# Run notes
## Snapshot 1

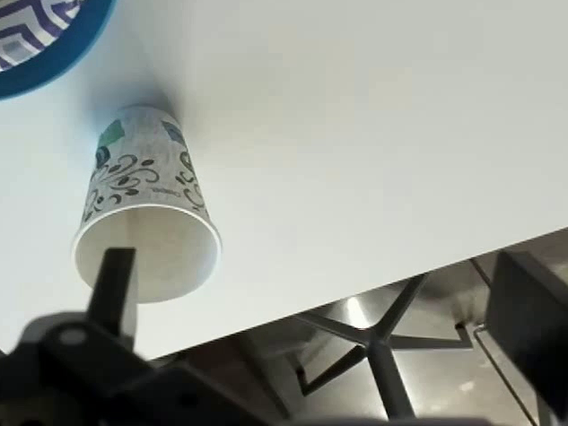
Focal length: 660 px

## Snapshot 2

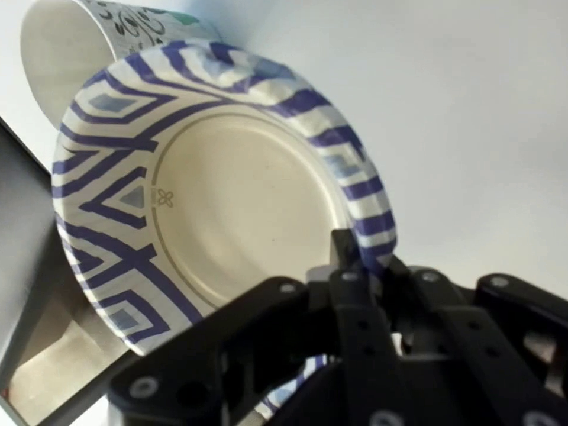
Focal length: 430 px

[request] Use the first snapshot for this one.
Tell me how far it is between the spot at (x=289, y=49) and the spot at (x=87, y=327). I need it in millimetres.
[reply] 347 mm.
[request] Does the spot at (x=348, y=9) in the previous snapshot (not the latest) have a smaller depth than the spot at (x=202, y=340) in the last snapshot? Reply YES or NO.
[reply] NO.
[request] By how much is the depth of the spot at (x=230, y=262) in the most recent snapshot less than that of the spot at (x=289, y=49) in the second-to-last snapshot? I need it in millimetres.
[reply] 213 mm.
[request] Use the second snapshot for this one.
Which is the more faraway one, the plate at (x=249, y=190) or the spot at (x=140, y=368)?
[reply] The plate at (x=249, y=190).
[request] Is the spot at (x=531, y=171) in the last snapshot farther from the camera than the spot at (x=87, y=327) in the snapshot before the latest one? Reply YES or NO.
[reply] YES.
